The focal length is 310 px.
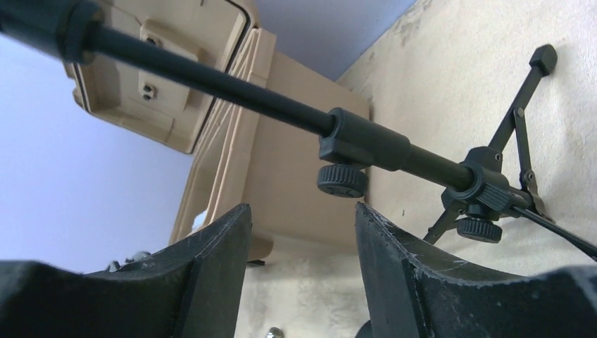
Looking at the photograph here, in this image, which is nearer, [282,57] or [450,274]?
[450,274]

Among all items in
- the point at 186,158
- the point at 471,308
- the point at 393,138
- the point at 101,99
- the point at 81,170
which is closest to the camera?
the point at 471,308

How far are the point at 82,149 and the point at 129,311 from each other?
787 millimetres

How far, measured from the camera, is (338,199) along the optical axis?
0.33 metres

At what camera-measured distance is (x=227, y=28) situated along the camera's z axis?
0.40 meters

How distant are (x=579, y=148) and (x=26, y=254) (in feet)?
2.73

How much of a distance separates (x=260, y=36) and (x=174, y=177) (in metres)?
0.54

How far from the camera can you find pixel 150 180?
727mm

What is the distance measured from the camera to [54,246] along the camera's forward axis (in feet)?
2.00

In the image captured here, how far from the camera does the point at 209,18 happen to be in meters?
0.39

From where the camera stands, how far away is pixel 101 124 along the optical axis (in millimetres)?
710

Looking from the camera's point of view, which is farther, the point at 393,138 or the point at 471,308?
the point at 393,138

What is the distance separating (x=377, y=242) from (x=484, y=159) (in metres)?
0.10

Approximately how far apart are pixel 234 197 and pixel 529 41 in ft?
0.86

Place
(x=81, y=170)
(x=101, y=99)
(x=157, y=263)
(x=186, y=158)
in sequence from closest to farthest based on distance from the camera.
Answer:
1. (x=157, y=263)
2. (x=101, y=99)
3. (x=81, y=170)
4. (x=186, y=158)

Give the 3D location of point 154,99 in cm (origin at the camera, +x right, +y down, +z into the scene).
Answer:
(-27.6, -13.6, 56.1)

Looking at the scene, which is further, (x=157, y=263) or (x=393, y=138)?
(x=393, y=138)

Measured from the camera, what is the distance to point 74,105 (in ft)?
2.28

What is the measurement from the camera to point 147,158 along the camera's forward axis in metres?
0.74

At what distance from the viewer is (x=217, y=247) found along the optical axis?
0.09m

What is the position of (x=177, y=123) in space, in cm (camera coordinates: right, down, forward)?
(-26.9, -10.5, 64.5)

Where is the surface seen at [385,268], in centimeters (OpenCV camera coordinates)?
(2.4, 2.9, 9.2)

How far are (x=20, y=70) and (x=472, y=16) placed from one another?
2.868ft
